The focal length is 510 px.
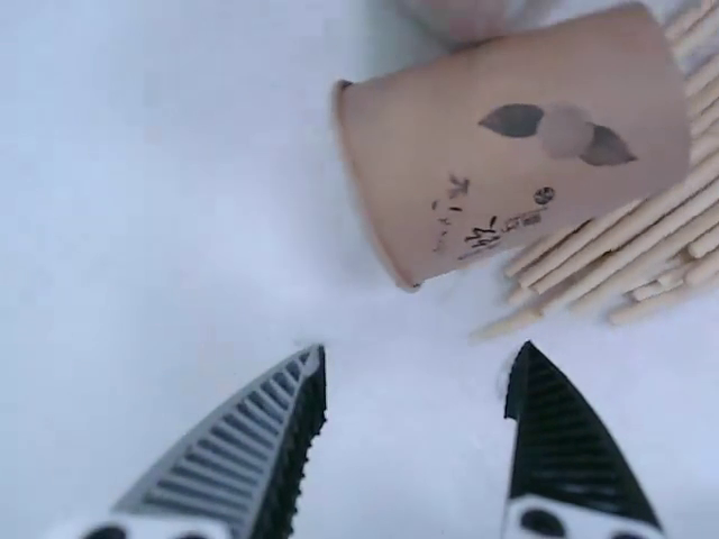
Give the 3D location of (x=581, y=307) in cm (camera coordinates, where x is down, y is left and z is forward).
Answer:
(1.7, -9.3, 20.6)

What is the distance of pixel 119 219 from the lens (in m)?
0.264

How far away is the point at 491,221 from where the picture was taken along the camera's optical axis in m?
0.148

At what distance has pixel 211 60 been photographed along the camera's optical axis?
0.742ft

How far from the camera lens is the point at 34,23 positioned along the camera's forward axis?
0.238 m

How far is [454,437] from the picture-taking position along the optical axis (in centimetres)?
25.2

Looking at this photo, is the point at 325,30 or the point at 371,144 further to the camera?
the point at 325,30

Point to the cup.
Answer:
(518, 135)

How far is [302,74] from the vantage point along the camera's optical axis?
0.219m

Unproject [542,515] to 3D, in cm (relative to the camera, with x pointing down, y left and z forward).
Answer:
(3.8, -2.9, 7.8)

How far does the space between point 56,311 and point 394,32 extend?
237 mm

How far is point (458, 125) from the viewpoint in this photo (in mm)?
140

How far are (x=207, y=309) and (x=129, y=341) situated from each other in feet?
0.181

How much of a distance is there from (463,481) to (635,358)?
4.09 inches

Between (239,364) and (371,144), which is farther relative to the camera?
(239,364)

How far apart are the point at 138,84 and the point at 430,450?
0.226m

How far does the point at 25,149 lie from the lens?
0.261 metres

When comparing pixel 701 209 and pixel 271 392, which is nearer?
pixel 271 392
